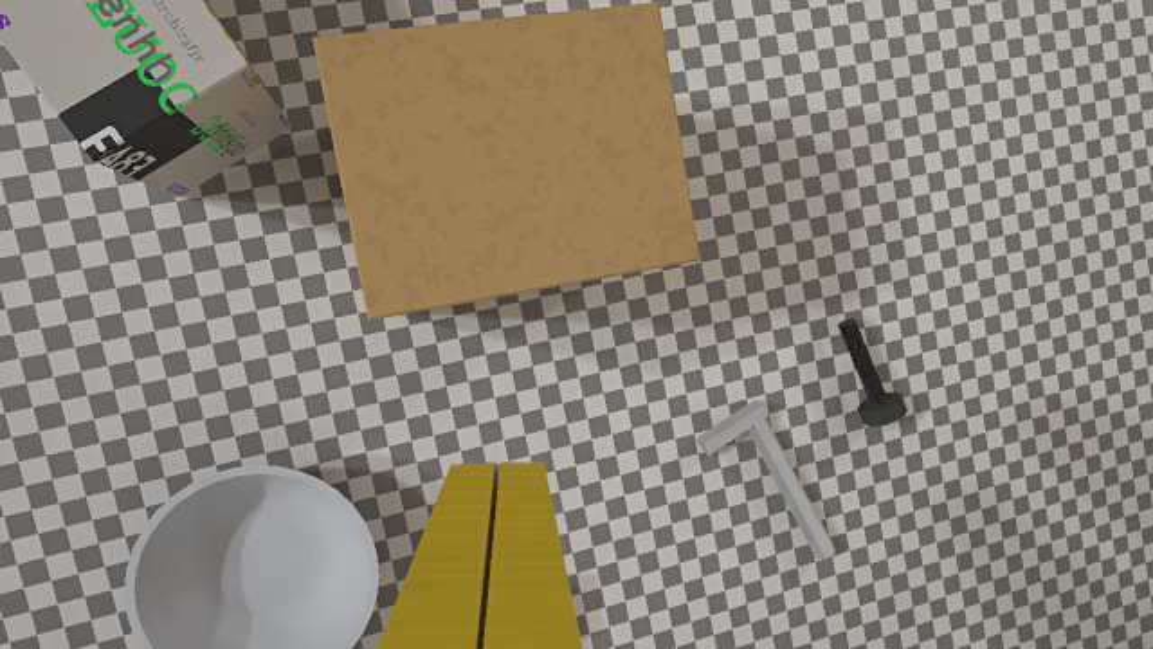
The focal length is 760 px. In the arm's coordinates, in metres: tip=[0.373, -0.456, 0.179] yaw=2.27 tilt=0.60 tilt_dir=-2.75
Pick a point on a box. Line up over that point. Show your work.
Box: pixel (507, 154)
Going straight down, the gripper lands at: (441, 373)
Error right in the picture ≈ 0.015 m
Error up in the picture ≈ 0.069 m
Picture right, in the arm's axes = (cos(yaw), sin(yaw)) = (cos(2.27), sin(2.27)) = (-0.644, 0.765)
Picture up, in the arm's axes = (-sin(yaw), cos(yaw)) = (-0.765, -0.644)
Move = error right × picture right + error up × picture up = 0.015 × (-0.644, 0.765) + 0.069 × (-0.765, -0.644) = (-0.062, -0.033) m
New position = tip + move = (0.373, -0.456) + (-0.062, -0.033) = (0.311, -0.489) m
Length of the move = √((-0.062)² + (-0.033)²) = 0.070 m
Lined up already (within 0.02 m)? 0.070 ≥ 0.02, so no
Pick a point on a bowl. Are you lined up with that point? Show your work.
Bowl: pixel (253, 566)
Going straight down, the gripper lands at: (441, 373)
Error right in the picture ≈ -0.070 m
Error up in the picture ≈ -0.068 m
Picture right, in the arm's axes = (cos(yaw), sin(yaw)) = (cos(2.27), sin(2.27)) = (-0.644, 0.765)
Picture up, in the arm's axes = (-sin(yaw), cos(yaw)) = (-0.765, -0.644)
Move = error right × picture right + error up × picture up = -0.070 × (-0.644, 0.765) + (-0.068) × (-0.765, -0.644) = (0.097, -0.010) m
New position = tip + move = (0.373, -0.456) + (0.097, -0.010) = (0.470, -0.466) m
Length of the move = √(0.097² + (-0.010)²) = 0.098 m
Lined up (within 0.02 m)? 0.098 ≥ 0.02, so no
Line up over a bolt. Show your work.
Bolt: pixel (869, 377)
Going straight down, the gripper lands at: (441, 373)
Error right in the picture ≈ 0.182 m
Error up in the picture ≈ -0.008 m
Picture right, in the arm's axes = (cos(yaw), sin(yaw)) = (cos(2.27), sin(2.27)) = (-0.644, 0.765)
Picture up, in the arm's axes = (-sin(yaw), cos(yaw)) = (-0.765, -0.644)
Move = error right × picture right + error up × picture up = 0.182 × (-0.644, 0.765) + (-0.008) × (-0.765, -0.644) = (-0.111, 0.144) m
New position = tip + move = (0.373, -0.456) + (-0.111, 0.144) = (0.262, -0.312) m
Length of the move = √((-0.111)² + 0.144²) = 0.182 m
Lined up already (within 0.02 m)? 0.182 ≥ 0.02, so no
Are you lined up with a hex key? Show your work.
Hex key: pixel (777, 467)
Going straight down, the gripper lands at: (441, 373)
Error right in the picture ≈ 0.140 m
Error up in the picture ≈ -0.045 m
Picture right, in the arm's axes = (cos(yaw), sin(yaw)) = (cos(2.27), sin(2.27)) = (-0.644, 0.765)
Picture up, in the arm's axes = (-sin(yaw), cos(yaw)) = (-0.765, -0.644)
Move = error right × picture right + error up × picture up = 0.140 × (-0.644, 0.765) + (-0.045) × (-0.765, -0.644) = (-0.056, 0.136) m
New position = tip + move = (0.373, -0.456) + (-0.056, 0.136) = (0.317, -0.320) m
Length of the move = √((-0.056)² + 0.136²) = 0.147 m
Lined up (within 0.02 m)? 0.147 ≥ 0.02, so no
